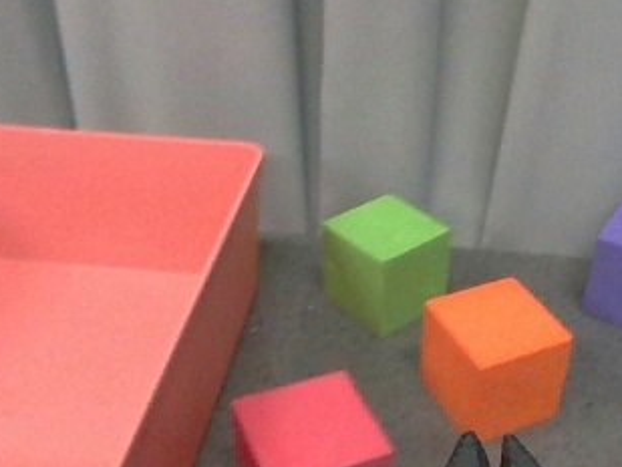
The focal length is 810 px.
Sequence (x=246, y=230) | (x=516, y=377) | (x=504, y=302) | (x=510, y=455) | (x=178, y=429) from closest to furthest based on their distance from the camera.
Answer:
(x=510, y=455)
(x=178, y=429)
(x=516, y=377)
(x=504, y=302)
(x=246, y=230)

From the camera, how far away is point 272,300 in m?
0.556

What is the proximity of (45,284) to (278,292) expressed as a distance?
6.29 inches

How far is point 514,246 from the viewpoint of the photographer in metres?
0.597

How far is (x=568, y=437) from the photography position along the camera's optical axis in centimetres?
43.6

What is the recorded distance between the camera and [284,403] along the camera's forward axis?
38.4 cm

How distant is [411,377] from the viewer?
48.5cm

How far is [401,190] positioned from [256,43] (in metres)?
0.142

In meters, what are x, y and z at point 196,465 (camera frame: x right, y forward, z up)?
(-0.061, 0.428, -0.124)

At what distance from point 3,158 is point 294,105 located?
7.70 inches

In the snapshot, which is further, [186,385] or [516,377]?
[516,377]

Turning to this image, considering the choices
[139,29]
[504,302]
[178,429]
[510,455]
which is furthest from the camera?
[139,29]

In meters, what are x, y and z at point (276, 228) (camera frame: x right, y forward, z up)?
(-0.025, 0.632, 0.003)

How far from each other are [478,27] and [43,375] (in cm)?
35.2

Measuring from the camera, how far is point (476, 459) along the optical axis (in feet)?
0.290

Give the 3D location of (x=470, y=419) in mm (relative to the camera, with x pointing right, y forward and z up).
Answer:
(87, 426, -102)

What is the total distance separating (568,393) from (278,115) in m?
0.277

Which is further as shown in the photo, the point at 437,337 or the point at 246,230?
the point at 246,230

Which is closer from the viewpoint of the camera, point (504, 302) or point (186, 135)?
point (504, 302)

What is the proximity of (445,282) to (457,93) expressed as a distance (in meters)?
0.132

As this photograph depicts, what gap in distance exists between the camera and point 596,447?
428mm

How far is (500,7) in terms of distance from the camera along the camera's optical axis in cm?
52.8

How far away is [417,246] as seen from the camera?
50.4cm
